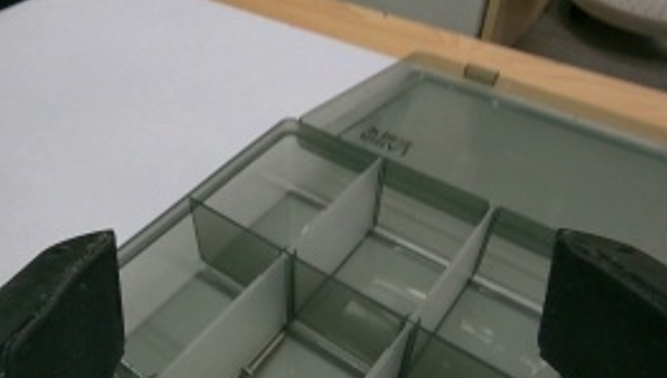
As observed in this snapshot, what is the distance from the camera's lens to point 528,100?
1.067 ft

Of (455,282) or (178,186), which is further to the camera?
(178,186)

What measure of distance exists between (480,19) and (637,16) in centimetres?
49.3

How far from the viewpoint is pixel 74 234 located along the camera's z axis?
0.247 meters

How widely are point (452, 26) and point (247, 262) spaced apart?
134.5 cm

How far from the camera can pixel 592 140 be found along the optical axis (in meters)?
0.304

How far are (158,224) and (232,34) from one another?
0.770ft

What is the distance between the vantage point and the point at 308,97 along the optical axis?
1.117 feet

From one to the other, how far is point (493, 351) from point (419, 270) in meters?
0.046

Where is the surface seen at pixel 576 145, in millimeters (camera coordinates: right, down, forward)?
(126, -22, 301)

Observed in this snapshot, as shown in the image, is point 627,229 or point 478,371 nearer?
point 478,371

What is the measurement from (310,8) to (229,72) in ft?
0.462

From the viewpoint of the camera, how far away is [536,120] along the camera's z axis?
315mm

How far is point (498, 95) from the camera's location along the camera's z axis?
32.8 cm

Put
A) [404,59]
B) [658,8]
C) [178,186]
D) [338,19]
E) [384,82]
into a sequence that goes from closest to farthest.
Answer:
[178,186]
[384,82]
[404,59]
[338,19]
[658,8]

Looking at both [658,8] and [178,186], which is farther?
[658,8]

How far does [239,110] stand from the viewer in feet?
1.073

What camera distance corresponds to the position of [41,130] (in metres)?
0.306

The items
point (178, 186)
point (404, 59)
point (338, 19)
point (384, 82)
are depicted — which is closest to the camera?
point (178, 186)

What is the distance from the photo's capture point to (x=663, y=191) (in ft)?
0.912

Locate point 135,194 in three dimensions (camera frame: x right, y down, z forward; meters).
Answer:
(-0.099, 0.003, 0.269)

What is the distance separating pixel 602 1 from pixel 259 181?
1.664 metres

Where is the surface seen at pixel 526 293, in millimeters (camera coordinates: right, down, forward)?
(78, 43, 230)
